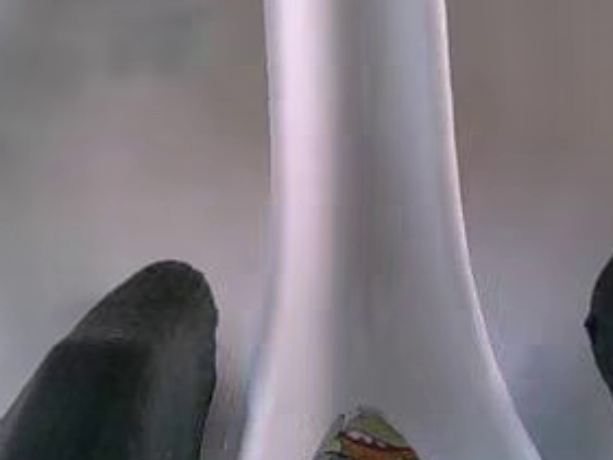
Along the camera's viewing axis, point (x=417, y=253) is 9.2 cm out.
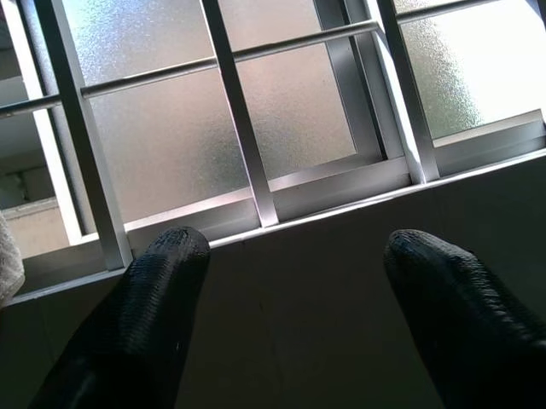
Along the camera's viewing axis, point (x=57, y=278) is 42.7 cm out.
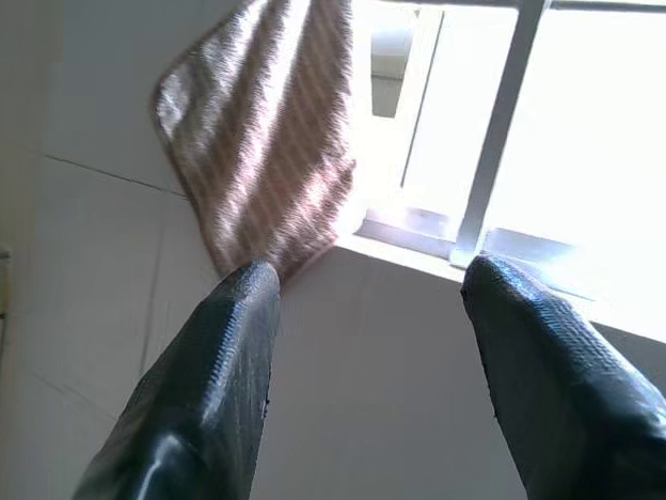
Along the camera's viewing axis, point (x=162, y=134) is 35.4 cm out.
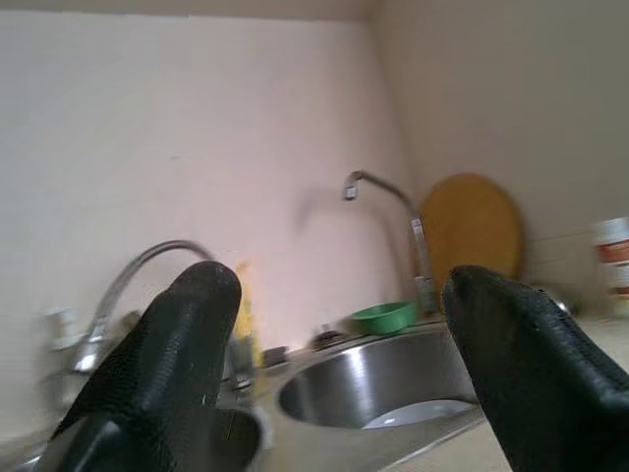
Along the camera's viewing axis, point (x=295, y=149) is 86.7 cm out.
